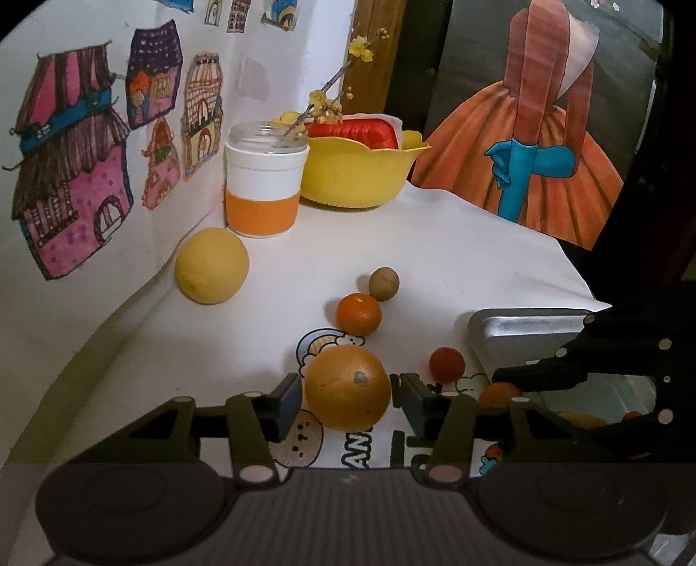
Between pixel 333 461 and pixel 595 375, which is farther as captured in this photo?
pixel 595 375

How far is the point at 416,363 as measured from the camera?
0.753 feet

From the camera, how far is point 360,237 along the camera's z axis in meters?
0.364

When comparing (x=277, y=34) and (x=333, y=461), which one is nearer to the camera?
(x=333, y=461)

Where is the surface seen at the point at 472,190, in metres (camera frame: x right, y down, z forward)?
(0.312, -0.283, 0.752)

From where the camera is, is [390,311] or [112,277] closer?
[112,277]

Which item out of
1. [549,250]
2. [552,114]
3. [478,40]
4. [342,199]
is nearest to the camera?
[342,199]

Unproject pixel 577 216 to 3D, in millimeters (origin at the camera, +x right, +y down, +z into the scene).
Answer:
(644, -240, 727)

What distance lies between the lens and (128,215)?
15.6 cm

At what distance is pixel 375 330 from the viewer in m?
0.250

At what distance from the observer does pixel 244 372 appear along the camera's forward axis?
0.195m

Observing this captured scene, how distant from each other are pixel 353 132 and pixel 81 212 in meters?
0.322

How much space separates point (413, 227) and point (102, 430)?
0.395 metres

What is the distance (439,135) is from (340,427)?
0.728m

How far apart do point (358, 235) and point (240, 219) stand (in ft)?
0.439

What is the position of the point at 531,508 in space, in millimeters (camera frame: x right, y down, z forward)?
(32, 36, 41)

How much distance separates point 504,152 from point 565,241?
332mm

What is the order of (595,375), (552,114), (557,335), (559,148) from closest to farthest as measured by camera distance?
(595,375), (557,335), (552,114), (559,148)

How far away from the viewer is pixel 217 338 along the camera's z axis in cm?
21.2

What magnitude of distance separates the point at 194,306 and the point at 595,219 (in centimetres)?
99.5

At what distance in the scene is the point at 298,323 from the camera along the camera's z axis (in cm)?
24.0

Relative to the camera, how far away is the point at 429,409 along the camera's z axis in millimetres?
108

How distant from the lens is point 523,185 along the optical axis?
71.3 cm
